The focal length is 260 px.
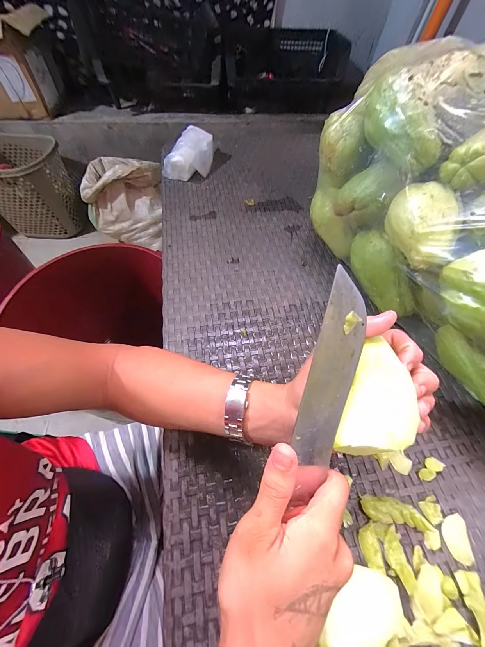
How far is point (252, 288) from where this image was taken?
0.442 meters

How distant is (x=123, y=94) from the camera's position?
1.313 meters

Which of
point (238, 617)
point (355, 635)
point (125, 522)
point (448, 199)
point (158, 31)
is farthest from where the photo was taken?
point (158, 31)

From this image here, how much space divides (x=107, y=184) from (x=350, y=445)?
4.251ft

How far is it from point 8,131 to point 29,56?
0.315m

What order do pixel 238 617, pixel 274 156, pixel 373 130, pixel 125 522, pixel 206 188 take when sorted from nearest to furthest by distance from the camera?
pixel 238 617 → pixel 373 130 → pixel 125 522 → pixel 206 188 → pixel 274 156

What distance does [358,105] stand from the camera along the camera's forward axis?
32.2 cm

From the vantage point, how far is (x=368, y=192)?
1.087ft

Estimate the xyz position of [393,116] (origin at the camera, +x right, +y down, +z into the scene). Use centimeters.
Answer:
(17.4, -23.9, 29.5)

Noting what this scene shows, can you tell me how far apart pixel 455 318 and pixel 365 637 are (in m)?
0.306

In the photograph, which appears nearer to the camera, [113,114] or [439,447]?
[439,447]

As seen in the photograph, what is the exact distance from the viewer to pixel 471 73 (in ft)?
0.917

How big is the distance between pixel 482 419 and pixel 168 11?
1713 millimetres

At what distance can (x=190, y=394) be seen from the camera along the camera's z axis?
0.260 m

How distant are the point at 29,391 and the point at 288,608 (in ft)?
0.843

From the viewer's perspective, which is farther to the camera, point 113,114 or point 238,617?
point 113,114

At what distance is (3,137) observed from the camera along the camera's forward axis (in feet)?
3.794

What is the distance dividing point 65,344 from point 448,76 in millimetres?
508

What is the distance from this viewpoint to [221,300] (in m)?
0.428

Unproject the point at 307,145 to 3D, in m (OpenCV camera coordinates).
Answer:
(0.167, -0.458, 0.659)

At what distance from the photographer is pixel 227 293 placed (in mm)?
436

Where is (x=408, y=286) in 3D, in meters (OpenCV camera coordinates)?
(0.232, -0.052, 0.358)
